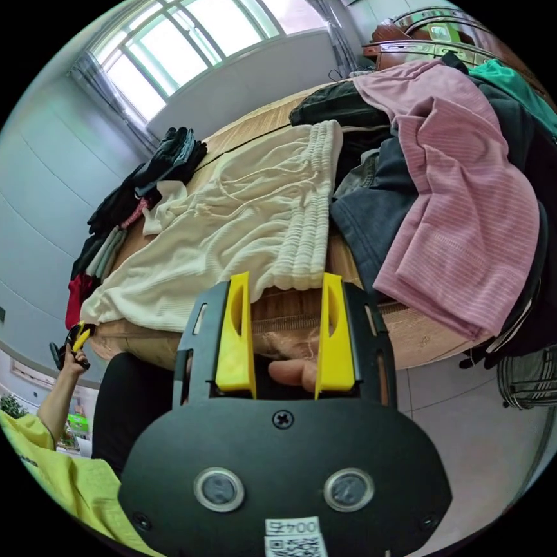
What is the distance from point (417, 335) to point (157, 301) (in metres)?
0.542

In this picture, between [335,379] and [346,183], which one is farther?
[346,183]

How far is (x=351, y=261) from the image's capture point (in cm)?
25.2

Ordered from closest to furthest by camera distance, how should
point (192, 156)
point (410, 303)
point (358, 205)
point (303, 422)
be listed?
point (303, 422) → point (410, 303) → point (358, 205) → point (192, 156)

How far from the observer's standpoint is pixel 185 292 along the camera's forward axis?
1.193ft

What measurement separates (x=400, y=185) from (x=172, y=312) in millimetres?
493

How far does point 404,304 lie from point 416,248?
0.072m

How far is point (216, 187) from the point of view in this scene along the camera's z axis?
1.409 feet

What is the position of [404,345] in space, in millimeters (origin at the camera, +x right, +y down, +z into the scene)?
(186, 98, 217)

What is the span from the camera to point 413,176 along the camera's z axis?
0.614 feet

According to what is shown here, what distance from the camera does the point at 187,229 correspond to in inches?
18.32

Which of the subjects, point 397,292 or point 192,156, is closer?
point 397,292

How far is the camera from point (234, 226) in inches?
14.44

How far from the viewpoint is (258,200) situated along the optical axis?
0.353 metres

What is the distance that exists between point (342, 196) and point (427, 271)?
19.1 centimetres

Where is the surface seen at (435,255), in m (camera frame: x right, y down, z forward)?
(0.188, -0.029, 0.168)

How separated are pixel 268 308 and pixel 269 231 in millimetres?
126

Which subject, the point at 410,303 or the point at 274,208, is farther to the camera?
the point at 274,208

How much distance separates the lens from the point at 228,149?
2.739ft

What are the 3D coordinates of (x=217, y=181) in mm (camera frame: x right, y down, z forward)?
(-161, -251, 426)

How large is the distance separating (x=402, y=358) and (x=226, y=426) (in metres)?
0.314

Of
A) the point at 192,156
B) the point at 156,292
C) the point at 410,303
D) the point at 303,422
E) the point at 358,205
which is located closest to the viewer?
the point at 303,422

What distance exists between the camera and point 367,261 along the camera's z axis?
22.6 centimetres
